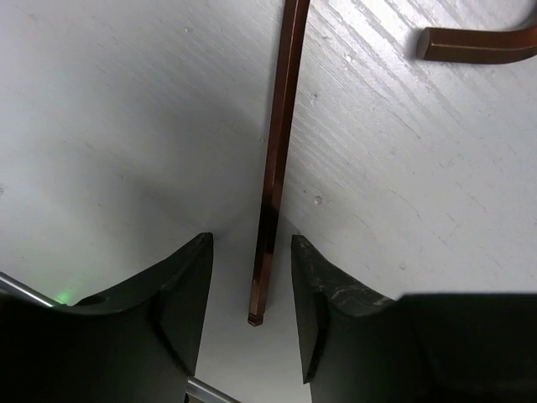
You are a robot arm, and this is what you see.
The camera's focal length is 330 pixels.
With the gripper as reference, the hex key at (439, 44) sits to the right.
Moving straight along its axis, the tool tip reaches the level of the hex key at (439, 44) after 2.5 centimetres.
